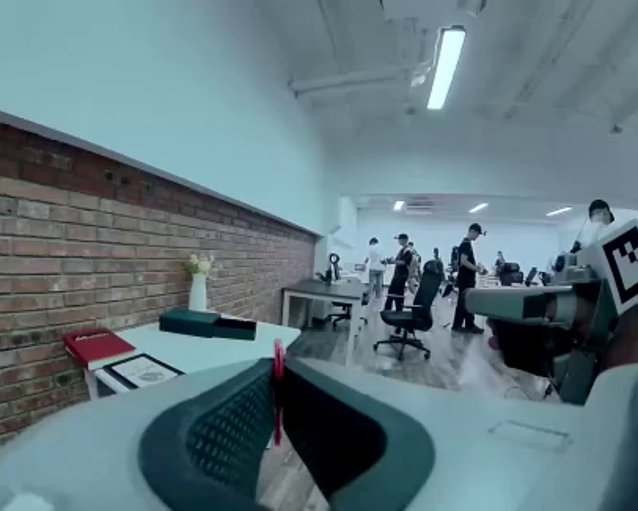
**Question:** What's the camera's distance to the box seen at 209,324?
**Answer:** 88.8 centimeters

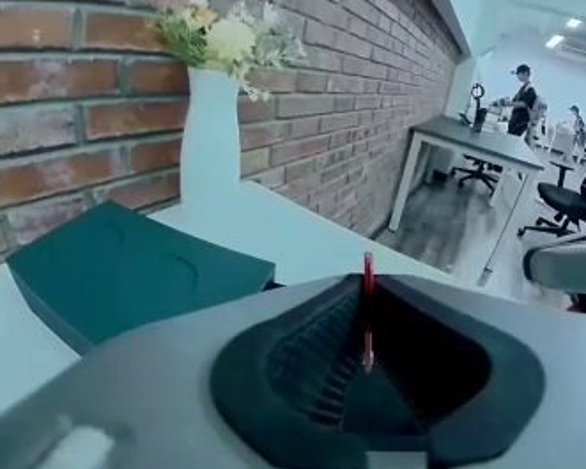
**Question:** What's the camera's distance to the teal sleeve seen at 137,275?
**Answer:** 25.5 centimeters

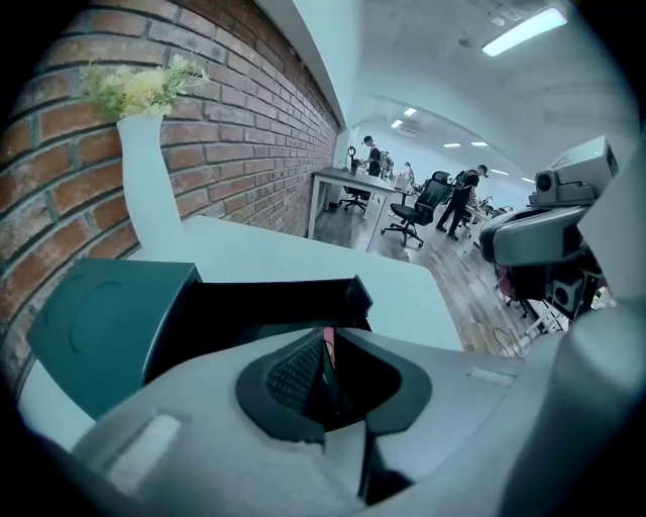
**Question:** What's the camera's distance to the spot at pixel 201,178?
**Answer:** 32.4 centimeters

